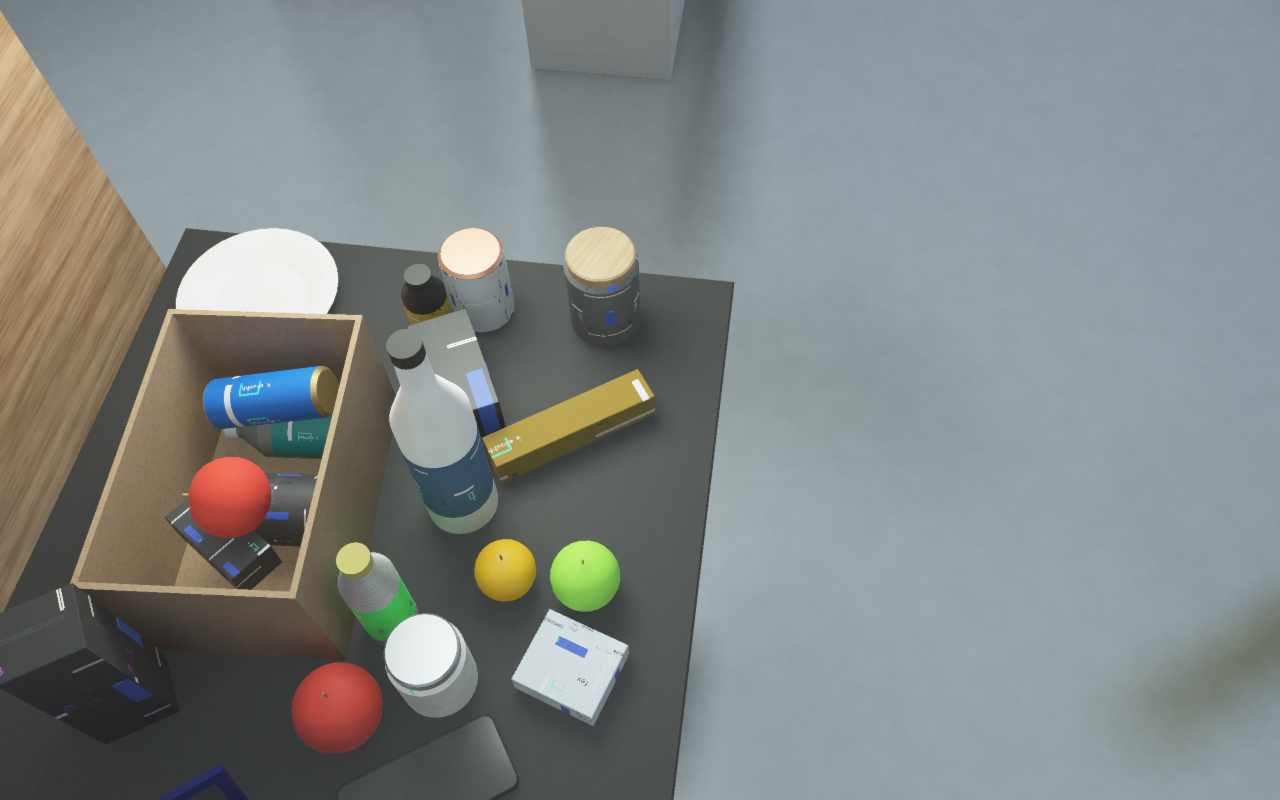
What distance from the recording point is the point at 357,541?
3.503 feet

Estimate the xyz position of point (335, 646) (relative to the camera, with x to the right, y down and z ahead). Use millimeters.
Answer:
(-293, 238, 1011)

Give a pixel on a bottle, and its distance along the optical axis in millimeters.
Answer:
(440, 440), 953 millimeters

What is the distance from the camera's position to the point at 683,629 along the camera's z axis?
1.055 m

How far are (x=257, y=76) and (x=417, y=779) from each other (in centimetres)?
201.8

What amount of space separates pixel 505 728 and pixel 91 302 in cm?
75.5

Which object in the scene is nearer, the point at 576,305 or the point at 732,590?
the point at 576,305

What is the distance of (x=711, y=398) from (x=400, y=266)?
1.404 feet

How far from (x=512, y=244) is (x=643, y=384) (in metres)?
1.129

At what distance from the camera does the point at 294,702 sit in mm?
963

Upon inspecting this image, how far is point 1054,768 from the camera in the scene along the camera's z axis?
1.638m

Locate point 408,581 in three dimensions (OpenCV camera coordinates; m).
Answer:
(-0.240, 0.188, 1.088)

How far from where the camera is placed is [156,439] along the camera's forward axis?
104.0 centimetres

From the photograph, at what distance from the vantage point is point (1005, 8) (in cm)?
257.0

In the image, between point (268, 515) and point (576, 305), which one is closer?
point (268, 515)

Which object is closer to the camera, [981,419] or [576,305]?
[576,305]

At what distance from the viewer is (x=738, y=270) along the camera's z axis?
85.19 inches

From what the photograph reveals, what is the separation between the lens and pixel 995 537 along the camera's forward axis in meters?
1.843
